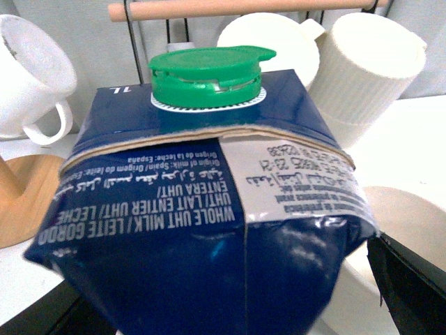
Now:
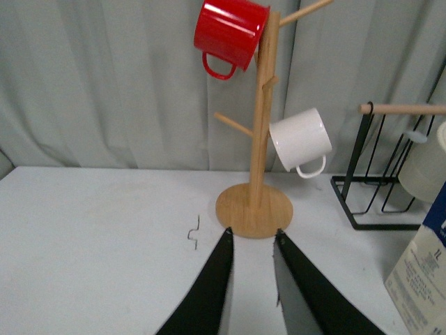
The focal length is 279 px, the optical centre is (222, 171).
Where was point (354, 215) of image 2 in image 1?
hidden
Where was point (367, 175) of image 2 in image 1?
hidden
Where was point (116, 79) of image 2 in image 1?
out of view
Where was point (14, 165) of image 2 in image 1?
out of view
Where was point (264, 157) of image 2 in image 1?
out of view
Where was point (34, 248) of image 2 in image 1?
out of view
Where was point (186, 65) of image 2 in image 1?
out of view
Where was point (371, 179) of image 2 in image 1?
hidden
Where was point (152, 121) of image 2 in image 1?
out of view
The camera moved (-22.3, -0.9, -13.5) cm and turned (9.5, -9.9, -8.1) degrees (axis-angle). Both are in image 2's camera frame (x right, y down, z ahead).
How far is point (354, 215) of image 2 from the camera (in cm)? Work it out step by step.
Same point in image 1: hidden, so can't triangulate
Estimated depth ≈ 44.9 cm
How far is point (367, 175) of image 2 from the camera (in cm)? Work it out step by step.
Same point in image 1: hidden, so can't triangulate
Estimated depth ≈ 51.6 cm
